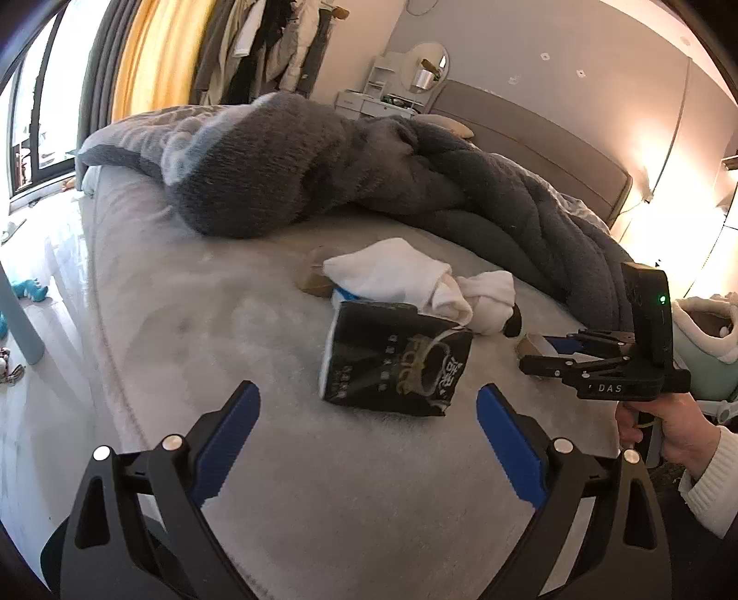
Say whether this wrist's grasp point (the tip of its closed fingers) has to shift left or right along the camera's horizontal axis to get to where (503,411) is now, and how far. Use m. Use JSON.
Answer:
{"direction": "right", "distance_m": 0.049}

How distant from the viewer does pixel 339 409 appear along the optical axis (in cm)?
14.3

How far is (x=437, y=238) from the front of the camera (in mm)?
444

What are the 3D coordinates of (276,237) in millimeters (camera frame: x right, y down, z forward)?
(-91, -70, 272)

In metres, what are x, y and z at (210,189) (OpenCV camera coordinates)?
(-0.120, -0.090, 0.180)

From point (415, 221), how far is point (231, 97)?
60.18 inches

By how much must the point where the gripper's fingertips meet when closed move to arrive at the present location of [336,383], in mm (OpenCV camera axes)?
(-15, 4, 6)

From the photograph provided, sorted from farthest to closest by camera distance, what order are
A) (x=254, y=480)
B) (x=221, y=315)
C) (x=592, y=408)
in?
(x=592, y=408), (x=221, y=315), (x=254, y=480)

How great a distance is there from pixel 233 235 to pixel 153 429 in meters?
0.18

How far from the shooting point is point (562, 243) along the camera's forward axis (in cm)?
38.4

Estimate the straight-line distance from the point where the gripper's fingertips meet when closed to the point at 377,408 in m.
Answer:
0.02

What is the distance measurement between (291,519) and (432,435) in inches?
3.47

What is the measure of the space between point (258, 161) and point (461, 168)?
34.2 centimetres

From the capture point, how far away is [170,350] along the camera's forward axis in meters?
0.14

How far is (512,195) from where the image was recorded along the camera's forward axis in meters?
0.41

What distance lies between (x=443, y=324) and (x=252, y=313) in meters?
0.12

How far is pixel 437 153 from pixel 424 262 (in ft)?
1.03

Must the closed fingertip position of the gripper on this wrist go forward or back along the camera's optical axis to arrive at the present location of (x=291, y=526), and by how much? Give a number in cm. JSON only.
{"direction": "back", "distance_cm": 3.8}

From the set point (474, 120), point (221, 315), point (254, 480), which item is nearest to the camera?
point (254, 480)

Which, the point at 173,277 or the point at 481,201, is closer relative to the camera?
the point at 173,277

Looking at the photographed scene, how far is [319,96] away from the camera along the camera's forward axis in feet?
6.05

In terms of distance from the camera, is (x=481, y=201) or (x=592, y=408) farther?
(x=481, y=201)

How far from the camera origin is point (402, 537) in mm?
97

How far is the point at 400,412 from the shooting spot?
0.466ft

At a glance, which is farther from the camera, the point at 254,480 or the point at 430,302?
the point at 430,302

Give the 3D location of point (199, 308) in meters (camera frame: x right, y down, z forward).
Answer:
(-0.111, 0.002, 0.164)

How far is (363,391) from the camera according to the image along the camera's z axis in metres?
0.14
